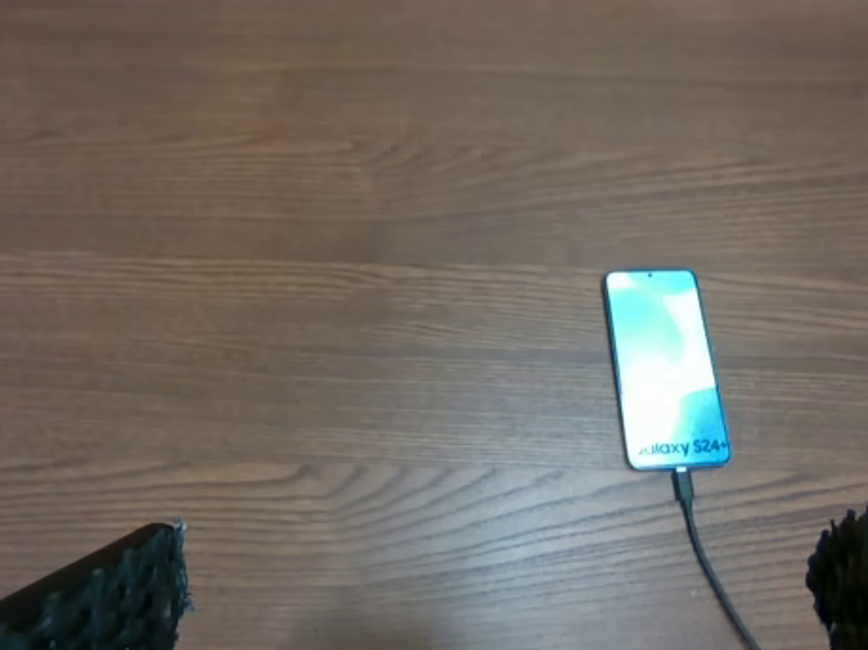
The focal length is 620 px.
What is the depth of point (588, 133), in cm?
55.5
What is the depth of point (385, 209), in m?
0.514
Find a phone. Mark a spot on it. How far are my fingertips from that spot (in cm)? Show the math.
Where the fingertips would meet: pixel (476, 559), depth ≈ 9.5 cm
Phone: pixel (673, 415), depth ≈ 45.1 cm
Ahead = object depth - fingertip depth = 45.1 - 9.5 = 35.6 cm
Right of the fingertips ≈ 14.1 cm
Down from the fingertips ≈ 2.0 cm
Straight-line distance = sqrt(ahead^2 + right^2 + down^2) = sqrt(35.6^2 + 14.1^2 + 2.0^2) = 38.3 cm
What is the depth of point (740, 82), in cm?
58.7
